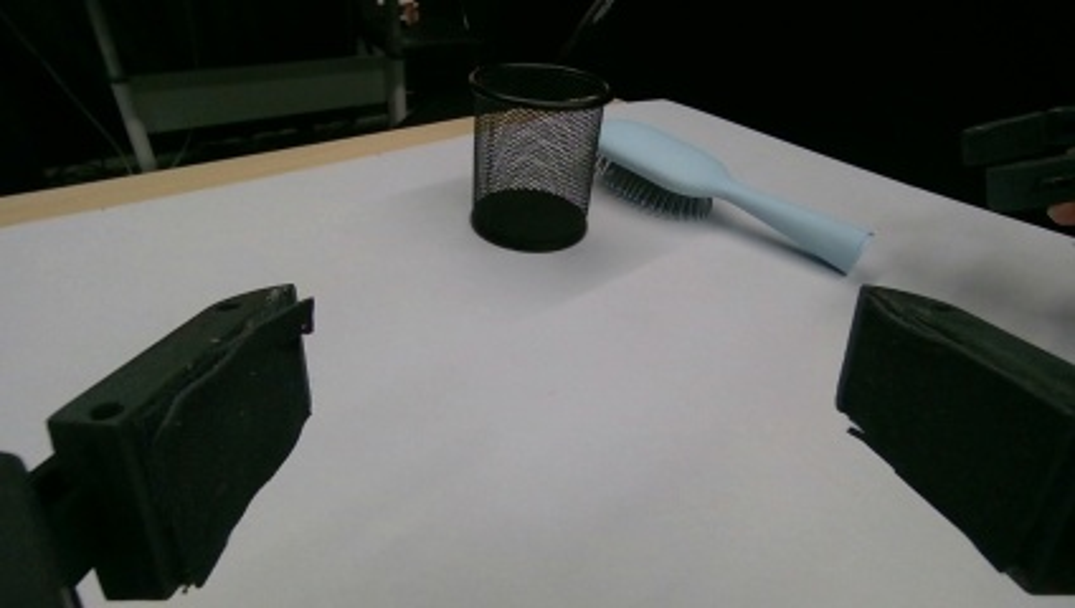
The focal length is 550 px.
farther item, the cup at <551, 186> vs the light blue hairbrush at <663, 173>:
The light blue hairbrush
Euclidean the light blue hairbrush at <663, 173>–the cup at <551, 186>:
0.108 m
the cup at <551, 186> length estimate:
0.123 m
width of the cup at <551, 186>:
0.074 m
